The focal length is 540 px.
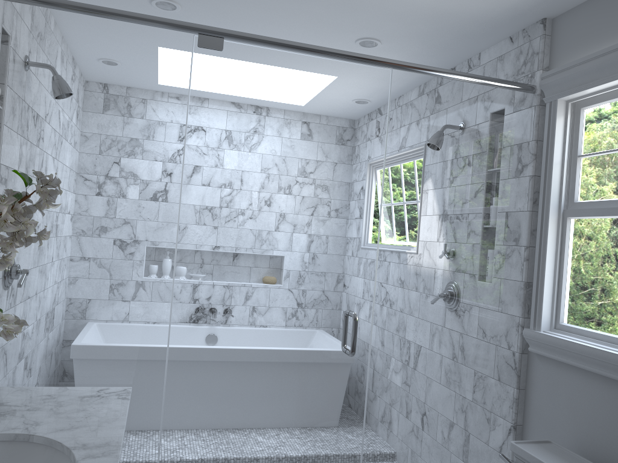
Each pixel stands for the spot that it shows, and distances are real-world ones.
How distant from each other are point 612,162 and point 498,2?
42.4ft

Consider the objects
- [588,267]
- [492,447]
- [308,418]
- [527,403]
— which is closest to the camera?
[527,403]

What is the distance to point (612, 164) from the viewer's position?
13.3 metres

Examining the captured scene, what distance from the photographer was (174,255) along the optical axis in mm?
6221

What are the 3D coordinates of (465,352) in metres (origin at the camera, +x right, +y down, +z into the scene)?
(1.46, 1.13, 4.99)

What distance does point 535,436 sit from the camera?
234 centimetres

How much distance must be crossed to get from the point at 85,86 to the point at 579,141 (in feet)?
20.5

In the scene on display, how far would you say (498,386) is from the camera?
480 centimetres

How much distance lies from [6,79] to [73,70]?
138 cm

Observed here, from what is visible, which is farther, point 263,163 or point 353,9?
point 263,163

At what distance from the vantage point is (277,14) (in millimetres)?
2648

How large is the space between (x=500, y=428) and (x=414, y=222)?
247 cm

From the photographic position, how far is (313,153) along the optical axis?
7.13 metres

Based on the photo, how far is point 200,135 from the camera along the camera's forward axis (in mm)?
6864

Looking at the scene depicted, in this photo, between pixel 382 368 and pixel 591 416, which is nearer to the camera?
pixel 591 416

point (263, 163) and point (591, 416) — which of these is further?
point (263, 163)

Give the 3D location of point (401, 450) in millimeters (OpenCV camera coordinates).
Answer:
(863, 2037, 4984)

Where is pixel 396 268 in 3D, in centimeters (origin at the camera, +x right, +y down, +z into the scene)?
(96, 41, 585)

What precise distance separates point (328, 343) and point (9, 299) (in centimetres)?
308

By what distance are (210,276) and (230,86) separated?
259cm

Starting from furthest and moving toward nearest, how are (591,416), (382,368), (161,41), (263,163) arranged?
(263,163) → (161,41) → (382,368) → (591,416)

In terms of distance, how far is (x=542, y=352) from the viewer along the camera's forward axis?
2.30 m

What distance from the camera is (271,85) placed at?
7.19 meters
